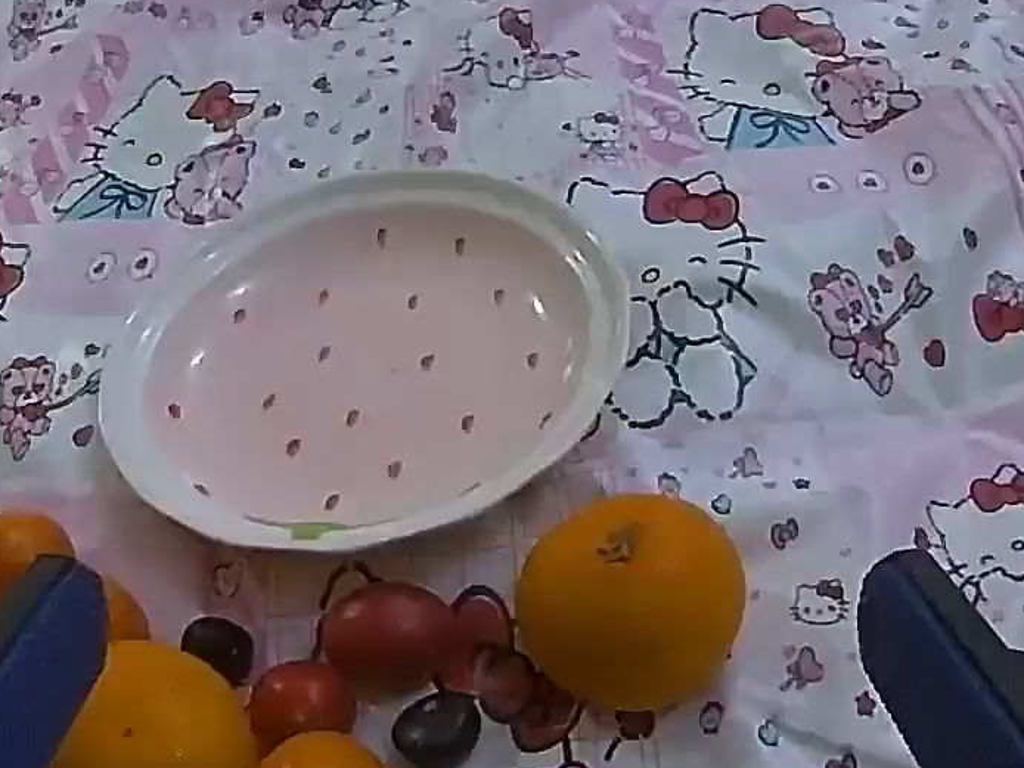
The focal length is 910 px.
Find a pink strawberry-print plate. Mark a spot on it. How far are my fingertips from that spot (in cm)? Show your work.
Where the fingertips would meet: pixel (492, 553), depth: about 12.9 cm
Pink strawberry-print plate: pixel (376, 355), depth: about 35.8 cm
Forward = object depth - fingertip depth = 35.8 - 12.9 = 22.9 cm
Right of the fingertips: about -4.3 cm
Down from the fingertips: about -1.6 cm
Straight-line distance = sqrt(forward^2 + right^2 + down^2) = sqrt(22.9^2 + (-4.3)^2 + (-1.6)^2) = 23.4 cm
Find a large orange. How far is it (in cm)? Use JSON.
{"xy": [632, 595], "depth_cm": 21.8}
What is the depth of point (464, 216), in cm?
39.1
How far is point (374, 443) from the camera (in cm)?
32.4
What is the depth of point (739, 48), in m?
0.47
